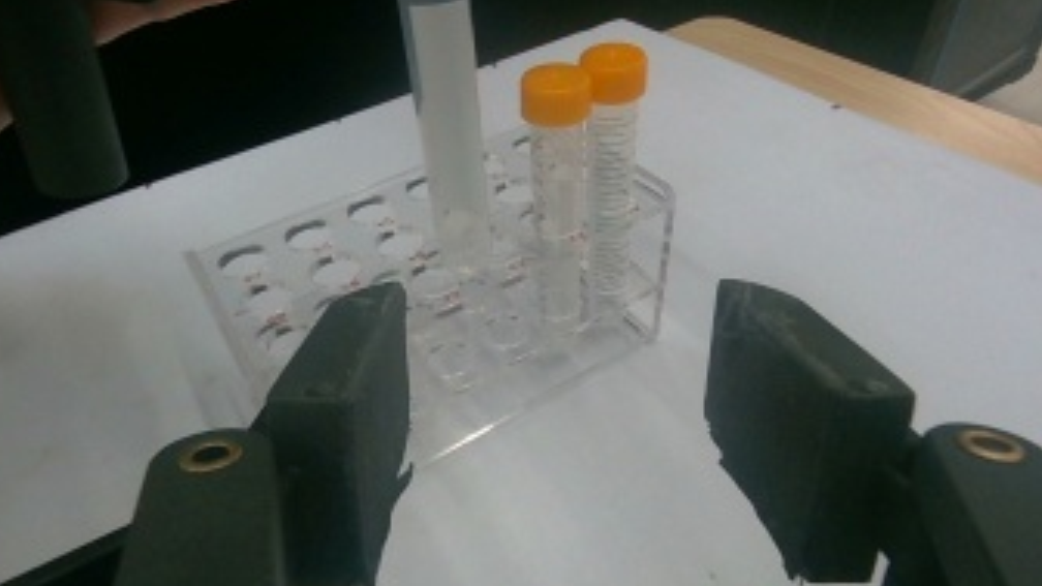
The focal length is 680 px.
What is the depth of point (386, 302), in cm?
9.6
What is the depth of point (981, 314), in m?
0.283
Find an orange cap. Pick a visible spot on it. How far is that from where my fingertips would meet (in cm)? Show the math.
Where the fingertips would meet: at (564, 380), depth ≈ 11.2 cm
Orange cap: at (615, 63), depth ≈ 20.0 cm
Forward = object depth − fingertip depth = 20.0 − 11.2 = 8.8 cm
Right of the fingertips ≈ 2.2 cm
Down from the fingertips ≈ -8.9 cm
Total distance = √(forward² + right² + down²) = √(8.8² + 2.2² + (-8.9)²) = 12.7 cm
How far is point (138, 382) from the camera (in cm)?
28.8
